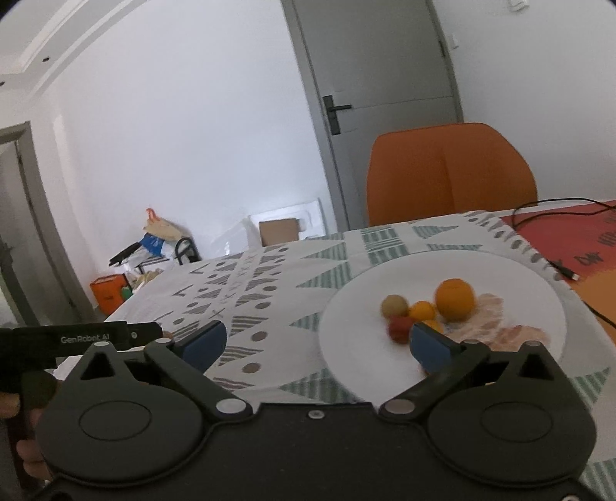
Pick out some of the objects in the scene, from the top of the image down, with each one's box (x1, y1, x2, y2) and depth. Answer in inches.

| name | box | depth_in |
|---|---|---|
| grey door | [294, 0, 458, 228] | 52.8 |
| orange chair | [367, 123, 537, 226] | 27.2 |
| cardboard box | [259, 219, 300, 247] | 70.3 |
| white round plate | [318, 250, 566, 406] | 9.0 |
| orange box | [90, 274, 128, 315] | 79.4 |
| orange fruit | [435, 278, 476, 322] | 9.0 |
| raw meat slice | [447, 294, 503, 344] | 7.9 |
| orange fruit | [380, 295, 408, 319] | 10.0 |
| orange fruit | [408, 301, 436, 322] | 9.2 |
| red fruit | [388, 317, 415, 344] | 8.9 |
| raw meat slice | [486, 325, 551, 351] | 6.7 |

